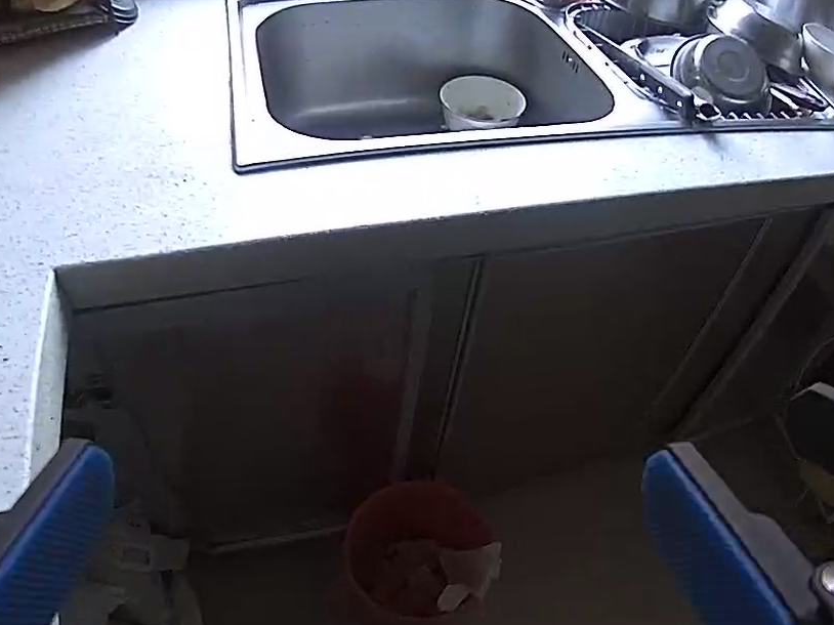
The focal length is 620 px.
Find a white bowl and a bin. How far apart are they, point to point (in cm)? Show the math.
White bowl: at (483, 101), depth ≈ 87.0 cm
Bin: at (418, 554), depth ≈ 90.1 cm
Gap in the image plane ≈ 70.1 cm
Depth gap = 90.1 − 87.0 = 3.1 cm
Total distance = √(gap in the image plane² + depth gap²) = √(70.1² + 3.1²) = 70.2 cm
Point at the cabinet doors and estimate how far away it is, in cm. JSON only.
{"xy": [447, 352], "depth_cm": 64.8}
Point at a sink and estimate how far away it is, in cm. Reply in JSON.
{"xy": [433, 71], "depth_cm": 88.4}
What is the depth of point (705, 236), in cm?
61.3
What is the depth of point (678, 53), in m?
0.688
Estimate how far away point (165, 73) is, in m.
0.625
